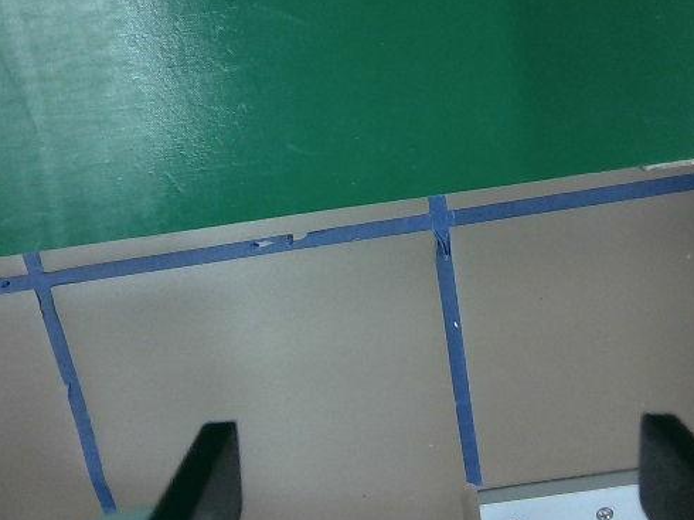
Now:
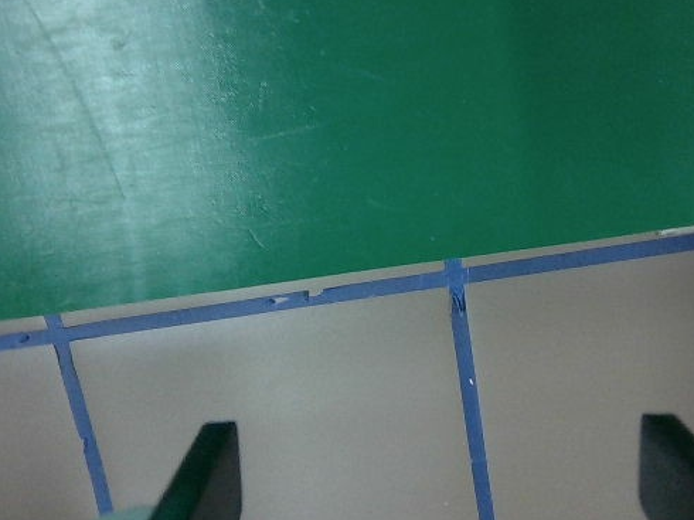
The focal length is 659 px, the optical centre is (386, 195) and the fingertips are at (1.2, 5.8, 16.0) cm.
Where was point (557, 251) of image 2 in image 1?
[543, 193]
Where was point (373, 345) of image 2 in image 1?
[358, 288]
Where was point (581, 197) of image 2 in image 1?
[567, 130]
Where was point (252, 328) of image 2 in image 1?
[236, 272]
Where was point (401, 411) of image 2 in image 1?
[386, 354]
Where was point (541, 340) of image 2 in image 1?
[526, 283]
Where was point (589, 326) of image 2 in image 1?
[574, 269]
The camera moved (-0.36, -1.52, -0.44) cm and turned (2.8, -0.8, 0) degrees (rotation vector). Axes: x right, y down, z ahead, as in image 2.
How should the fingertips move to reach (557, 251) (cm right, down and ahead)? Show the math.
Match in image 1: (543, 193)
Lens distortion: small
With the camera's turn undone = (543, 193) rotated by (-2.8, 0.8, 0) degrees = (553, 225)
Parallax in y = 225 - 251 = -26 px
Pixels from centre = 225 - 195 = 30 px
Depth = (focal length * move down - pixels from centre * move ahead) / parallax = (659 * (-1.52) - 30 * (-0.44)) / (-26) = (-1001.68 - (-13.2)) / (-26) = -988.48 / (-26) = 38.0 cm
Right of the camera = (x - centre x) * depth / focal length = (557 - 386) * 38.0 / 659 = 9.9 cm
Down from the camera = (y - centre y) * depth / focal length = (251 - 195) * 38.0 / 659 = 3.2 cm
From the fingertips = (right, down, depth) - fingertips = (9.9, 3.2, 38.0) - (1.2, 5.8, 16.0) = (8.7, -2.6, 22.0) cm
If I closed now, would that point be between the fingertips? no
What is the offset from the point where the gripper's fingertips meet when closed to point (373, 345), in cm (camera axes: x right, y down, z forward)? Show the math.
Match in image 1: (358, 288)
Lens distortion: small
With the camera's turn undone = (358, 288) rotated by (-2.8, 0.8, 0) degrees = (367, 321)
Parallax in y = 321 - 345 = -24 px
Pixels from centre = 321 - 195 = 126 px
Depth = (focal length * move down - pixels from centre * move ahead) / parallax = (659 * (-1.52) - 126 * (-0.44)) / (-24) = (-1001.68 - (-55.44)) / (-24) = -946.24 / (-24) = 39.4 cm
Right of the camera = (x - centre x) * depth / focal length = (373 - 386) * 39.4 / 659 = -0.8 cm
Down from the camera = (y - centre y) * depth / focal length = (345 - 195) * 39.4 / 659 = 9.0 cm
From the fingertips = (right, down, depth) - fingertips = (-0.8, 9.0, 39.4) - (1.2, 5.8, 16.0) = (-2.0, 3.2, 23.4) cm
If I closed now, would that point be between the fingertips? no
